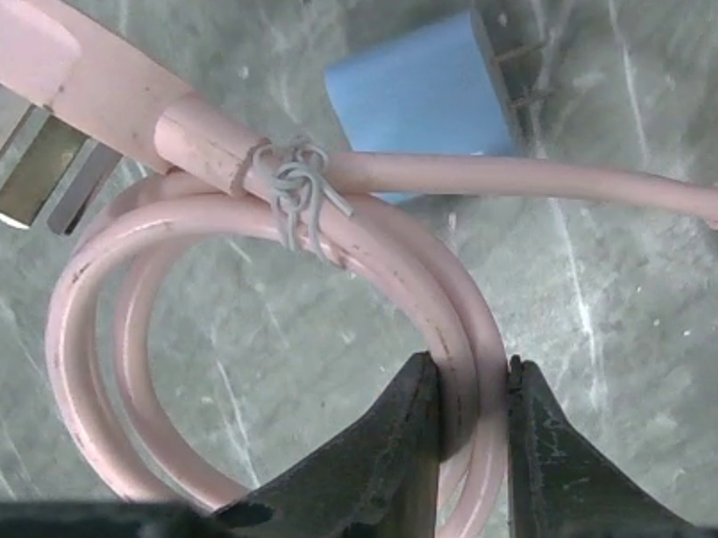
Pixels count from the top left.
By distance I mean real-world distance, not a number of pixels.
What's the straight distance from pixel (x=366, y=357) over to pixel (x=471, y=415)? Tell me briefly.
Close to 137 millimetres.
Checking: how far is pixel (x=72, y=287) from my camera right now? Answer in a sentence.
I'd say 154 millimetres.
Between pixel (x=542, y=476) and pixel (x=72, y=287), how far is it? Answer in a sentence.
They're about 102 millimetres apart.
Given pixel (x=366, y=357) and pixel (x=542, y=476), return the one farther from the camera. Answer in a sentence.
I think pixel (x=366, y=357).
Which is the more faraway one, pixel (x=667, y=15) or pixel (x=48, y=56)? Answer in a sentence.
The more distant is pixel (x=667, y=15).
